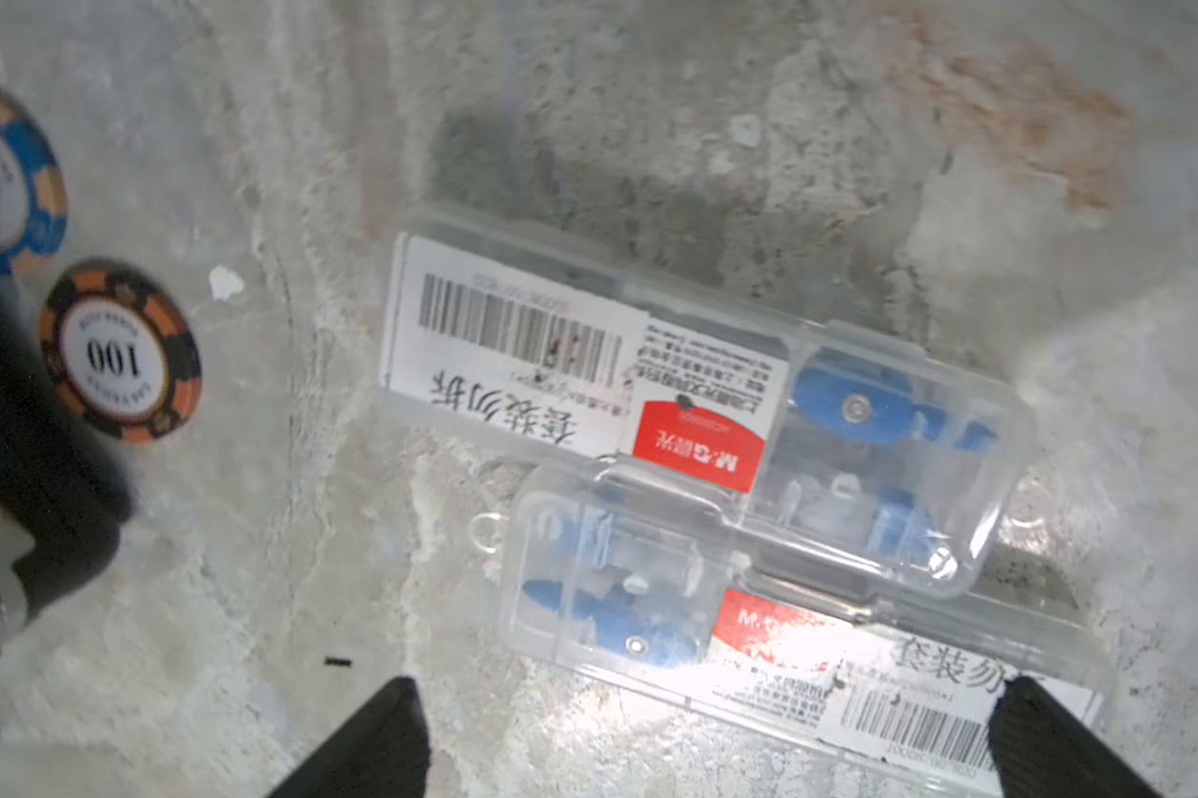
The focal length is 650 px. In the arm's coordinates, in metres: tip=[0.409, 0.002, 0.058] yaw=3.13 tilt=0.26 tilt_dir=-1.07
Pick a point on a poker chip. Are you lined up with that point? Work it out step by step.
Poker chip: at (122, 362)
Spot straight below the gripper: (720, 573)
Offset right in the image ≈ -0.145 m
Offset up in the image ≈ 0.031 m
Image right, in the arm's axes = (cos(yaw), sin(yaw)) = (cos(3.13), sin(3.13)) = (-1.000, 0.012)
Image up, in the arm's axes = (-sin(yaw), cos(yaw)) = (-0.012, -1.000)
Move = offset right × image right + offset up × image up = -0.145 × (-1.000, 0.012) + 0.031 × (-0.012, -1.000) = (0.145, -0.033) m
Goal = tip + move = (0.409, 0.002) + (0.145, -0.033) = (0.554, -0.031) m
Distance to move = √(0.145² + (-0.033)²) = 0.149 m
Lined up (within 0.02 m)? 0.149 ≥ 0.02, so no
